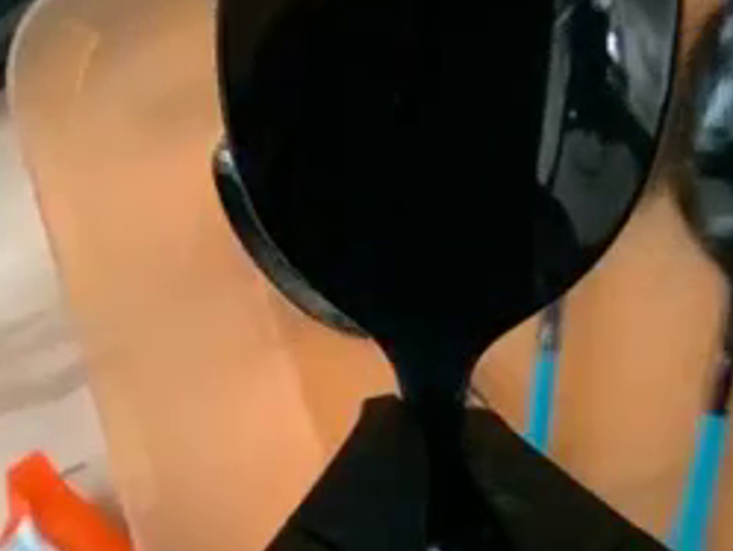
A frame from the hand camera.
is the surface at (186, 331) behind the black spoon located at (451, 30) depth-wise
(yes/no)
Yes.
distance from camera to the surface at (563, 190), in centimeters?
Approx. 9.4 cm.
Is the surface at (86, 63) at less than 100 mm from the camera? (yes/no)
No.
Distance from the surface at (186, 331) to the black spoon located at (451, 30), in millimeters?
Approx. 197 mm.
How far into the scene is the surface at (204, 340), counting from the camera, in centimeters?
Approx. 27.0 cm.
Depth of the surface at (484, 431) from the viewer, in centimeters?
Approx. 9.8 cm.
